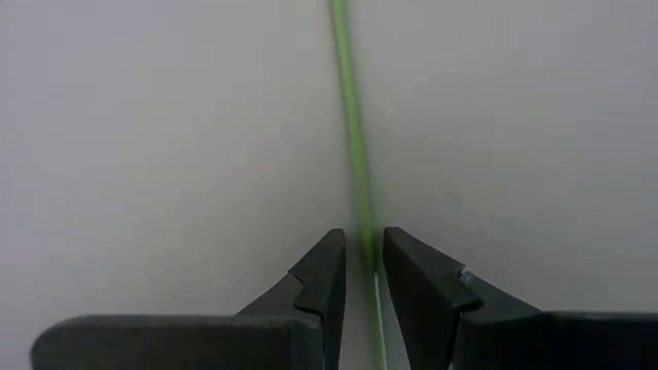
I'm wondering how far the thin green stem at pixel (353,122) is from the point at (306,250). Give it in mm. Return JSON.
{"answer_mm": 41}
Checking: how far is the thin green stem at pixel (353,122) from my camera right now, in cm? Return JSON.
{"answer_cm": 9.8}
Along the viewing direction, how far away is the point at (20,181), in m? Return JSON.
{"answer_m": 0.105}
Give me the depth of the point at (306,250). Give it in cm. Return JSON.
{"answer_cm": 10.2}
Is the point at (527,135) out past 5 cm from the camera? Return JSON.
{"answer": true}
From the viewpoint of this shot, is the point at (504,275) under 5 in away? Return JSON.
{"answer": true}
